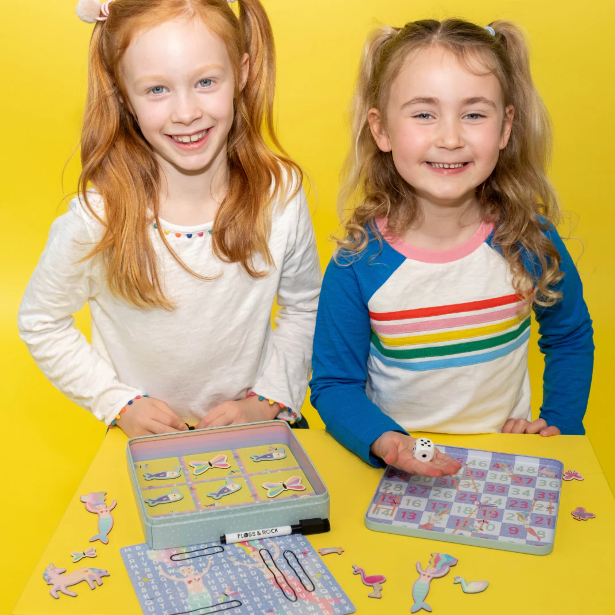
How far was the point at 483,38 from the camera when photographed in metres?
1.31

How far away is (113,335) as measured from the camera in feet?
4.80

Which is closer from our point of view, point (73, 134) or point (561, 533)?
point (561, 533)

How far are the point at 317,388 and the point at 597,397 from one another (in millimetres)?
1367

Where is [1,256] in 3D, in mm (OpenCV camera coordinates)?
(-1021, -170, 2910)

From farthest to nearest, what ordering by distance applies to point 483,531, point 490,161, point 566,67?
1. point 566,67
2. point 490,161
3. point 483,531

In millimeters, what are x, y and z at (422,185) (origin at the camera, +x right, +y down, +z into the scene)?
(175, -185, 1320)

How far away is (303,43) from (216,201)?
1477 mm

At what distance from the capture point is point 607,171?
9.14 ft

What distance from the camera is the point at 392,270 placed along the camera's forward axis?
1.35 m

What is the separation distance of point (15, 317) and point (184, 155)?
5.44 ft

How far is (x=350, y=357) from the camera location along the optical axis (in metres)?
1.38

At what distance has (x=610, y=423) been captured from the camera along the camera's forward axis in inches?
93.0

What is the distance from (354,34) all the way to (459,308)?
1.64 metres

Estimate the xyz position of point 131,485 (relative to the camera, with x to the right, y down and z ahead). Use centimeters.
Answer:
(-23, 23, 113)

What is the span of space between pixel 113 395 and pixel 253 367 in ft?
0.81

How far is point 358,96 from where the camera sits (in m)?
1.45

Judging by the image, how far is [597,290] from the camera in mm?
2721

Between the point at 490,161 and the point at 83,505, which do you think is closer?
the point at 83,505

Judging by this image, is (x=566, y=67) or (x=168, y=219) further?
(x=566, y=67)

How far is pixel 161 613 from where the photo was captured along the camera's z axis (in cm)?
89

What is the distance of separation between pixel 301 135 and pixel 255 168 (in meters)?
1.38

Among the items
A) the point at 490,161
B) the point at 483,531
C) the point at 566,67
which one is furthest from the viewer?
the point at 566,67
